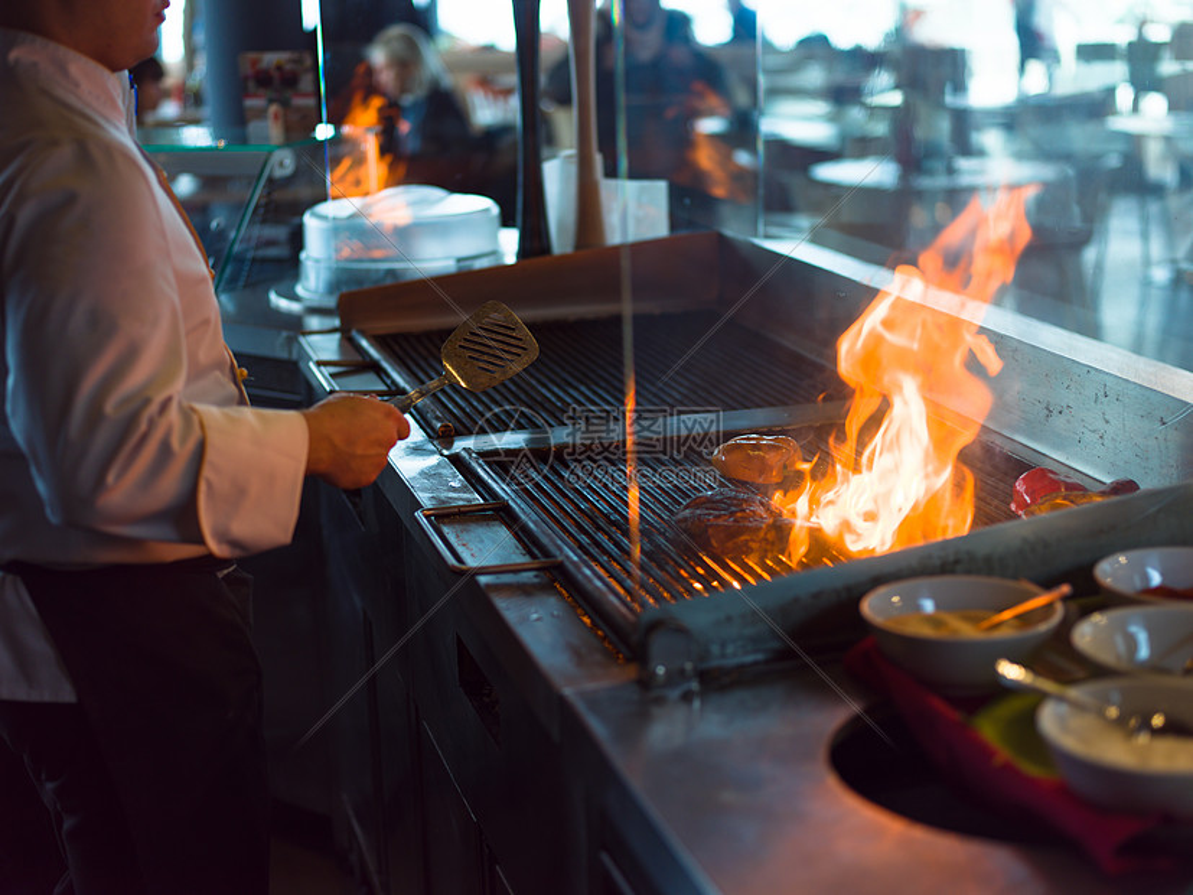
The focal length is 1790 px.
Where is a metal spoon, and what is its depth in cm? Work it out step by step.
Location: (1024, 607)
Edges: (975, 627), (1072, 588)
Size in the image = √((1072 − 975)² + (627 − 588)²) = 105 px
Physical size ≈ 8.1 cm
Distance = focal length × physical size ÷ size in the image = 1790 × 8.1 ÷ 105 = 138.1 cm
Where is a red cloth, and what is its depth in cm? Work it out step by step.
Location: (1001, 770)
Edges: (846, 660), (1160, 868)
Size in the image = √((1160 − 846)² + (868 − 660)²) = 377 px
Physical size ≈ 27.0 cm
Distance = focal length × physical size ÷ size in the image = 1790 × 27.0 ÷ 377 = 128.2 cm
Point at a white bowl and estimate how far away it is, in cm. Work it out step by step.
Location: (957, 648)
Edges: (866, 622), (1055, 628)
Size in the image = √((1055 − 866)² + (628 − 622)²) = 189 px
Physical size ≈ 14.5 cm
Distance = focal length × physical size ÷ size in the image = 1790 × 14.5 ÷ 189 = 137.3 cm
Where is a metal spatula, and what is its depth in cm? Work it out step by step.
Location: (479, 354)
Edges: (397, 407), (525, 325)
Size in the image = √((525 − 397)² + (407 − 325)²) = 152 px
Physical size ≈ 16.7 cm
Distance = focal length × physical size ÷ size in the image = 1790 × 16.7 ÷ 152 = 196.7 cm
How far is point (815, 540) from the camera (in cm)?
173.8
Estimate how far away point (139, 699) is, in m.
1.68
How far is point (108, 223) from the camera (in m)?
1.49
